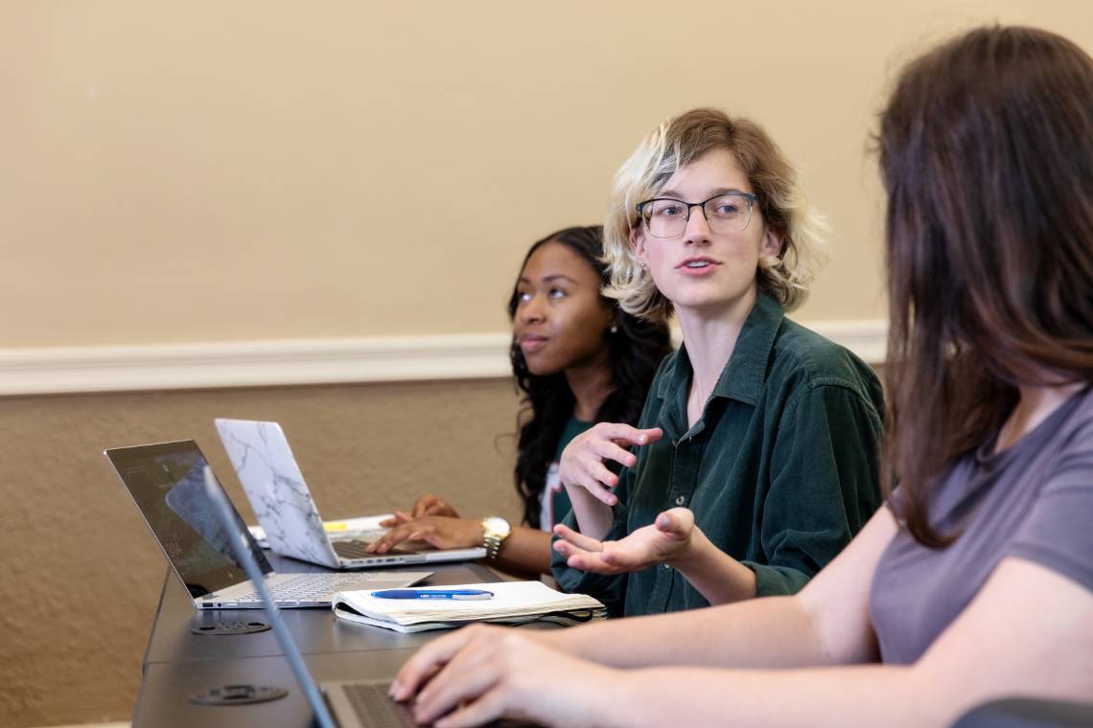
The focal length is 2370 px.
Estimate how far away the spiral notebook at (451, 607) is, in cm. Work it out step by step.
Edges: (334, 614), (596, 598)
Physical size across the view: about 27.5 cm
Size in pixels = sqrt((596 - 334)^2 + (614 - 598)^2) = 262 px
Distance from the camera = focal length * physical size / size in pixels = 2370 * 27.5 / 262 = 248.8 cm
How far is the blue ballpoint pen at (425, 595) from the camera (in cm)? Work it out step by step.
Edges: (371, 594), (493, 594)
Physical size across the view: about 13.1 cm
Size in pixels = 493 - 371 = 122 px
Distance from the camera = focal length * physical size / size in pixels = 2370 * 13.1 / 122 = 254.5 cm
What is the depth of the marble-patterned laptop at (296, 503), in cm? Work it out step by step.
Edges: (216, 419), (452, 562)
Physical size across the view: about 34.2 cm
Size in pixels = sqrt((452 - 216)^2 + (562 - 419)^2) = 276 px
Distance from the camera = focal length * physical size / size in pixels = 2370 * 34.2 / 276 = 293.7 cm
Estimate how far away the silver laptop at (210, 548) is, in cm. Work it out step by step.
Edges: (106, 450), (430, 573)
Physical size across the view: about 38.9 cm
Size in pixels = sqrt((430 - 106)^2 + (573 - 450)^2) = 347 px
Distance from the camera = focal length * physical size / size in pixels = 2370 * 38.9 / 347 = 265.7 cm
